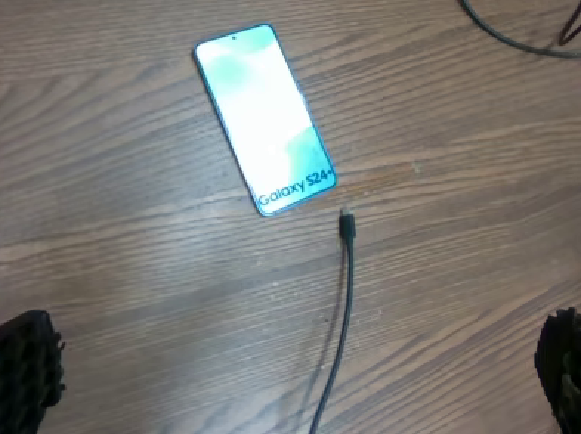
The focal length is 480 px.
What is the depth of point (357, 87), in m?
0.45
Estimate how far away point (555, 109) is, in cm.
50.4
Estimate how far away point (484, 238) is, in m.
0.46
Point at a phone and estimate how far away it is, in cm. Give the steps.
Position in the image: (277, 143)
Edge pixels: (229, 34), (301, 201)
Size in pixels = √((301 − 229)² + (201 − 34)²) = 182 px
True size ≈ 15.6 cm
Distance = focal length × true size ÷ size in pixels = 480 × 15.6 ÷ 182 = 41.1 cm
